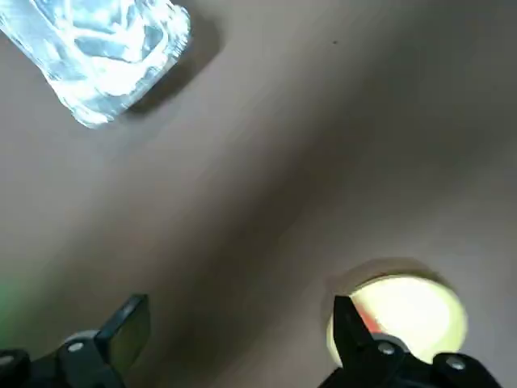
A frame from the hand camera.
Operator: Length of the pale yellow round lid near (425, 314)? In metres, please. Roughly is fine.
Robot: 0.16
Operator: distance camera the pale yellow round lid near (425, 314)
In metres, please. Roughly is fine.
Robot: 0.44
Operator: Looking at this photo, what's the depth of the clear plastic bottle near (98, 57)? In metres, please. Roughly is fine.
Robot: 0.34
